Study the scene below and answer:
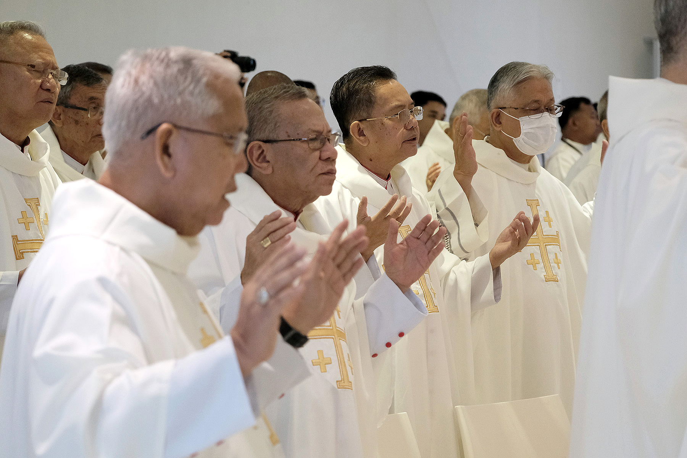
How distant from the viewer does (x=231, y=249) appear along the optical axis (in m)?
2.91

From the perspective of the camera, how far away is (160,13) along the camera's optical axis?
6.56 metres

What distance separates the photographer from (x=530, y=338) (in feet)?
14.7

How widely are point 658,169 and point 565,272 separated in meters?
2.45

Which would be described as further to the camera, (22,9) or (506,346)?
(22,9)

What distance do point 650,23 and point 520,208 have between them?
729 cm

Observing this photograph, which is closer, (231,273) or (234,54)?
(231,273)

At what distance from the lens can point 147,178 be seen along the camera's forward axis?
173 centimetres

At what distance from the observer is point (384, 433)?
10.7ft

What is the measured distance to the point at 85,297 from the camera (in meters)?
1.56

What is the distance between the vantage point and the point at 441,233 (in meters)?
2.91

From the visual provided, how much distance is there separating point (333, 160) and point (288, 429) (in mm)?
1135

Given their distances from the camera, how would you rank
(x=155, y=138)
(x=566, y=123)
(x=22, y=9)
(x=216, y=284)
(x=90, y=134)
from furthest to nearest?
(x=566, y=123) > (x=22, y=9) > (x=90, y=134) > (x=216, y=284) > (x=155, y=138)

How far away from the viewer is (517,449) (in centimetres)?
335

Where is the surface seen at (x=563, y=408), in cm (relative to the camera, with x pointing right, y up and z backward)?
(105, -86, -361)

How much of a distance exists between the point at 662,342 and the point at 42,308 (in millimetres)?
1692

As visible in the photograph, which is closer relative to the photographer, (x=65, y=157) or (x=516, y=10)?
(x=65, y=157)

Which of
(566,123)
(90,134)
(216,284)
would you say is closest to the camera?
(216,284)

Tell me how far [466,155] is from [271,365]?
281 centimetres

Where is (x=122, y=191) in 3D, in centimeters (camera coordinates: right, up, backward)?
(-52, 9, -176)

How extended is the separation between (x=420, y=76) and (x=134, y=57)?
699cm

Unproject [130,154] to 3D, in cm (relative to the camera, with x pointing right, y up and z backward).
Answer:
(-49, 17, -173)

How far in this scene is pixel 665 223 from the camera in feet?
7.13
